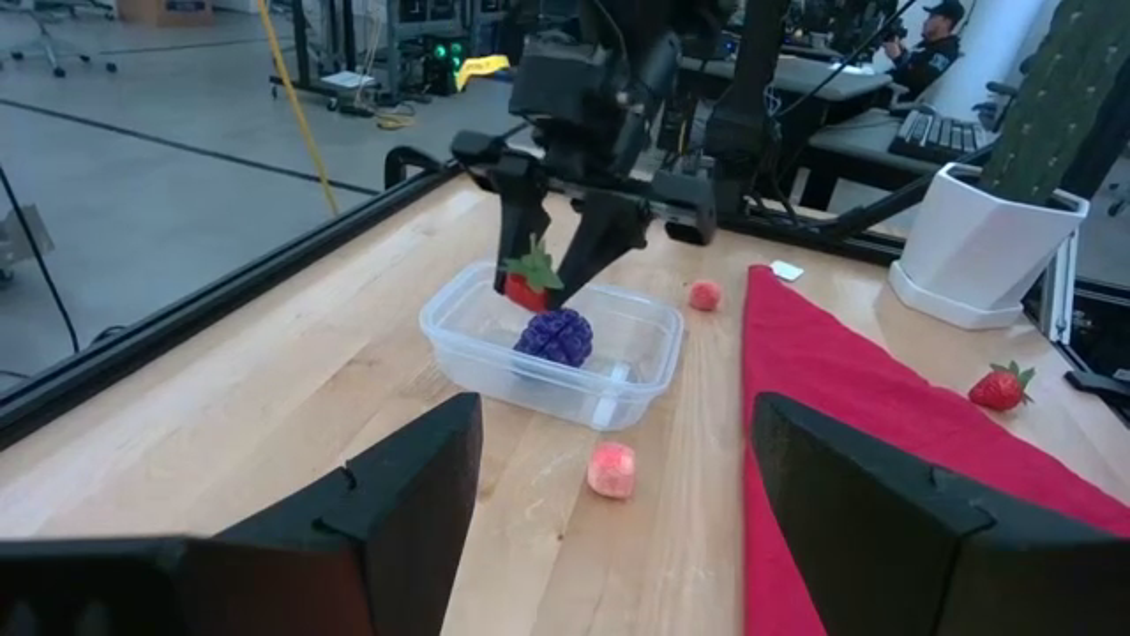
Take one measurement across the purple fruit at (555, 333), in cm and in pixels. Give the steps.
Physical size ≈ 4.7 cm
Edge pixels: (527, 326), (590, 343)
Size in pixels = √((590 − 527)² + (343 − 326)²) = 65 px
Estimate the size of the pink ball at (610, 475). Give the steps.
Physical size ≈ 2.9 cm
Edge pixels: (608, 495), (616, 444)
Size in pixels = √((616 − 608)² + (495 − 444)²) = 52 px
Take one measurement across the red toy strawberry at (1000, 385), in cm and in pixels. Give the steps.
Physical size ≈ 3.7 cm
Edge pixels: (997, 410), (1003, 367)
Size in pixels = √((1003 − 997)² + (410 − 367)²) = 43 px
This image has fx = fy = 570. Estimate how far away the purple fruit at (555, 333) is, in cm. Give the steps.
Depth = focal length × physical size / size in pixels = 570 × 4.7 / 65 = 41.2 cm
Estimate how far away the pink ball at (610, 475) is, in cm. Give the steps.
Depth = focal length × physical size / size in pixels = 570 × 2.9 / 52 = 31.8 cm
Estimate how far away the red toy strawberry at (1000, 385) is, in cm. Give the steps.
Depth = focal length × physical size / size in pixels = 570 × 3.7 / 43 = 49.0 cm
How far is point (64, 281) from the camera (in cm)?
195.7
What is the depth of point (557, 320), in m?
0.407
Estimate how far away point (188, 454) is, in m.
0.319
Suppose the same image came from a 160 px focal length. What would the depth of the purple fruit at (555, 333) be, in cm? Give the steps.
Depth = focal length × physical size / size in pixels = 160 × 4.7 / 65 = 11.6 cm
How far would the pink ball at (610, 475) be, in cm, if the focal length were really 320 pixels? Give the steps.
Depth = focal length × physical size / size in pixels = 320 × 2.9 / 52 = 17.8 cm
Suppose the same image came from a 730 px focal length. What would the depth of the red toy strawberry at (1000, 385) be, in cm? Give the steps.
Depth = focal length × physical size / size in pixels = 730 × 3.7 / 43 = 62.8 cm
